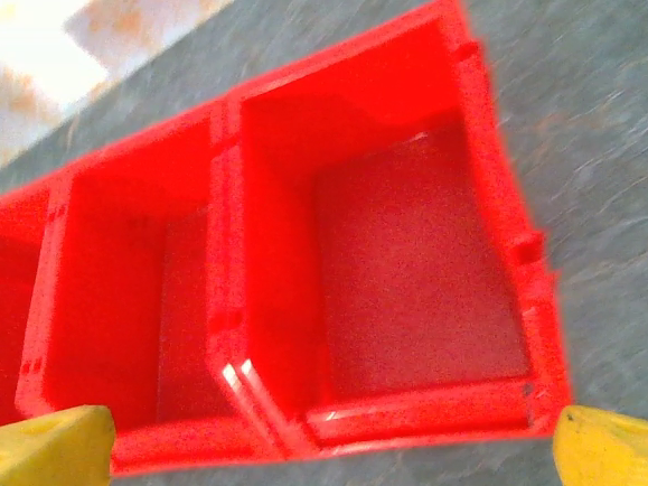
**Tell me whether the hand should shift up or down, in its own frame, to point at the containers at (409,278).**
down

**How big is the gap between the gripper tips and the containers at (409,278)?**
5.9 inches

